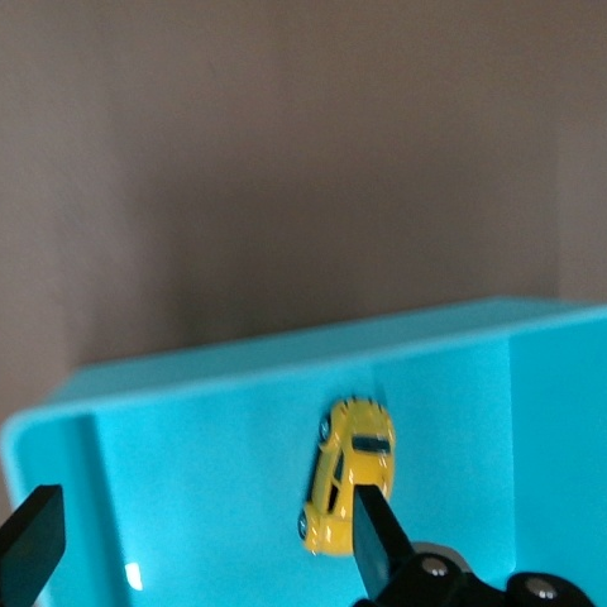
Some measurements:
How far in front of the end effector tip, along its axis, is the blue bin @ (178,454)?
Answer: Around 0.146 meters.
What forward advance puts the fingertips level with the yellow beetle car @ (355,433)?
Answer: Around 0.129 meters.
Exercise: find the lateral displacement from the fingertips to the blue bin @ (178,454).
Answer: 0.029 meters to the left.
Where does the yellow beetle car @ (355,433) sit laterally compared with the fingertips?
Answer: 0.080 meters to the right.
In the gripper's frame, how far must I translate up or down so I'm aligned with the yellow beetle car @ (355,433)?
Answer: 0.024 meters down.
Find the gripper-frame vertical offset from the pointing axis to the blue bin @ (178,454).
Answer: 0.044 meters down.
